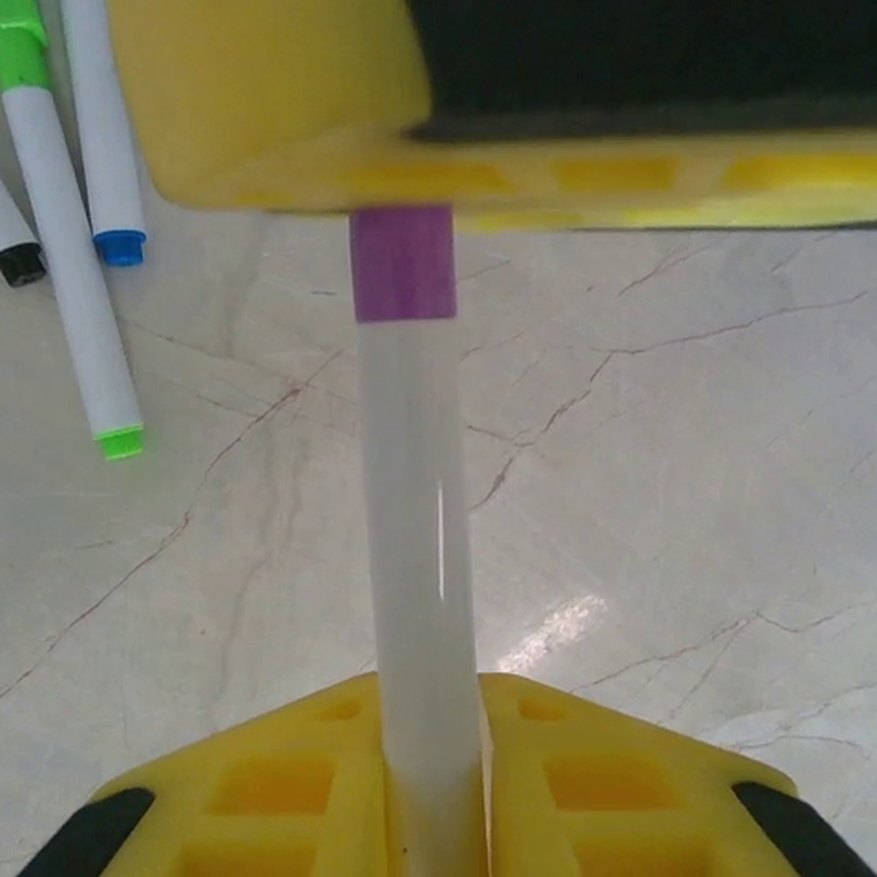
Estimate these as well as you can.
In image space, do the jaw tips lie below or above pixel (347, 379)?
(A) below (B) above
(A)
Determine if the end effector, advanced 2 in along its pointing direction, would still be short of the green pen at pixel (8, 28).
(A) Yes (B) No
(A)
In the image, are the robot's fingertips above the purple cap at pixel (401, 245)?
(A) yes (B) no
(B)
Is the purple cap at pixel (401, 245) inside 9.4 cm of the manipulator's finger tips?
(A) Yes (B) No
(A)
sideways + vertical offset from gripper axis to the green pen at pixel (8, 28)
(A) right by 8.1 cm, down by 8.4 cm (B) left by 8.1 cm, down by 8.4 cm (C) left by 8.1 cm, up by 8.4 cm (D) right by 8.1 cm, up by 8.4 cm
(C)
